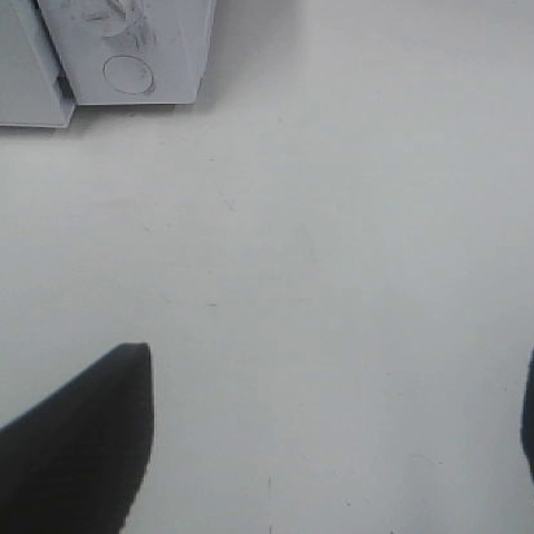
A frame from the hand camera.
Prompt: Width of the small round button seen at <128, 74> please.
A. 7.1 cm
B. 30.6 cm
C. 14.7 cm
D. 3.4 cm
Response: D.

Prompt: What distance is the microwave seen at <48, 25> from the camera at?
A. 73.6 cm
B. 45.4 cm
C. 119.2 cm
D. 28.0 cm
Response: B.

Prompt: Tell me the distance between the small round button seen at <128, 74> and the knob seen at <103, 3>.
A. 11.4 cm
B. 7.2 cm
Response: B.

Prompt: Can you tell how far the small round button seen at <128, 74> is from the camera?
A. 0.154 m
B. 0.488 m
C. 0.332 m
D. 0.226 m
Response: B.

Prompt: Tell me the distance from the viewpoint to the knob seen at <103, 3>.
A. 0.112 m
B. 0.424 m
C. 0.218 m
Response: B.

